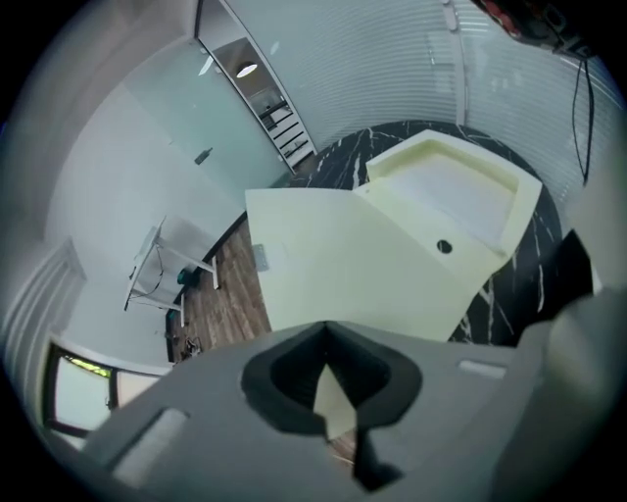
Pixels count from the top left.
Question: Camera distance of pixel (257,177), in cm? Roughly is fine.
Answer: 172

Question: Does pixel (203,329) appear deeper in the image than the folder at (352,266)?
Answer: Yes.

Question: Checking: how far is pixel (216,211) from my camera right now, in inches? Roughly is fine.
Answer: 67

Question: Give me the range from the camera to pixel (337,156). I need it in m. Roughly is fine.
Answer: 0.52

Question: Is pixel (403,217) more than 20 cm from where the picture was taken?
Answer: Yes.

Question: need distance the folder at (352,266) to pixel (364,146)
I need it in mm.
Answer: 562

